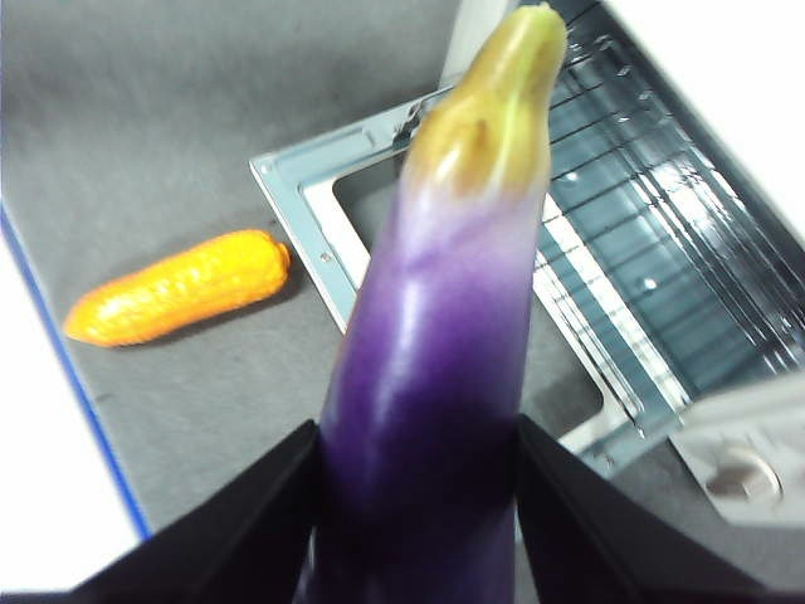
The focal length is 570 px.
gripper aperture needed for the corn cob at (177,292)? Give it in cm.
Roughly 4.4 cm.
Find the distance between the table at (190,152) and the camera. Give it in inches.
Roughly 16.6 in.
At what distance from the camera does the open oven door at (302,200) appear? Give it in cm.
Roughly 37.8 cm.
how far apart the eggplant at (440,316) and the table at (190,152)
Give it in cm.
Roughly 38.1 cm.
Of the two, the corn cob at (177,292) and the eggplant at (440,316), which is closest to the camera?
The eggplant.
